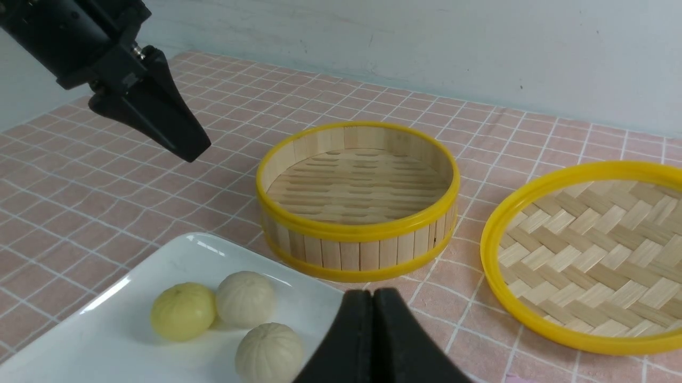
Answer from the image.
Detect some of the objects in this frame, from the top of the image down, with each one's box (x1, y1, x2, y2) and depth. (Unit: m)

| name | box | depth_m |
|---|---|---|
| round bamboo steamer basket | [256, 121, 459, 282] | 0.545 |
| woven bamboo tray | [482, 162, 682, 354] | 0.473 |
| white tray | [0, 234, 343, 383] | 0.433 |
| pale round dumpling | [216, 271, 276, 329] | 0.418 |
| pale round dumpling | [235, 323, 304, 383] | 0.371 |

